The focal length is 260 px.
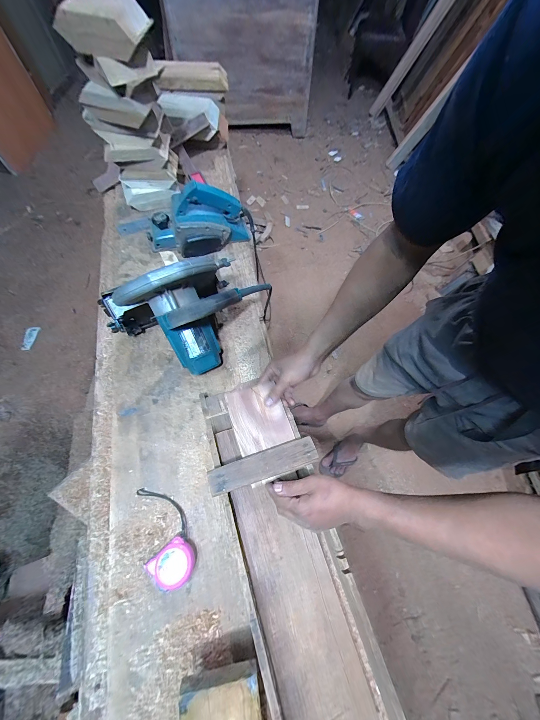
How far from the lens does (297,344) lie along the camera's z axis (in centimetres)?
134.9

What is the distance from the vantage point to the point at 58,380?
4.512ft

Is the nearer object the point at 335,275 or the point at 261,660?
the point at 261,660

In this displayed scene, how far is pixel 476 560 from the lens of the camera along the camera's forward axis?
0.281 metres

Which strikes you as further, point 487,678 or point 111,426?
point 487,678

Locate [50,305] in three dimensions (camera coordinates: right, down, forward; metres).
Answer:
(-1.370, -0.339, 1.602)

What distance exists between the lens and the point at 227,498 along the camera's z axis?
427 millimetres

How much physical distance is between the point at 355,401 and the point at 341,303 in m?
0.535

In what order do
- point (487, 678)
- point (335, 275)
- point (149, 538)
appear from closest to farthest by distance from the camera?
point (149, 538), point (487, 678), point (335, 275)

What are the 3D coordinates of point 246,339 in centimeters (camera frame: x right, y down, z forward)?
(-6.0, -5.3, 65.6)

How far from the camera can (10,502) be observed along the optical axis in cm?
116.0

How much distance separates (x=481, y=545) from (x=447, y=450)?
38.5 cm

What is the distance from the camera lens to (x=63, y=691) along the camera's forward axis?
0.481 meters

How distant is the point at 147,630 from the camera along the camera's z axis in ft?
1.407

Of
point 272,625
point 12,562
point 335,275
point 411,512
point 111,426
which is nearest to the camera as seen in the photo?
point 411,512

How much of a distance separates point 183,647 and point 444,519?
0.466 metres

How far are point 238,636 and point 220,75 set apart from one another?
5.003ft

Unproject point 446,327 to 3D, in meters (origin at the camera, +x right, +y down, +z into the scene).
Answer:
(0.358, -0.066, 0.520)

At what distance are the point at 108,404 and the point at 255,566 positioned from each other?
44.1cm

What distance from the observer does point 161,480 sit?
51.5cm

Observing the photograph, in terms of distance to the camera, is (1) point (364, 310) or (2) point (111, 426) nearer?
(1) point (364, 310)

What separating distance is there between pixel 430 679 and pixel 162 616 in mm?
1092

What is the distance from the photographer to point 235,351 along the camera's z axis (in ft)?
2.093
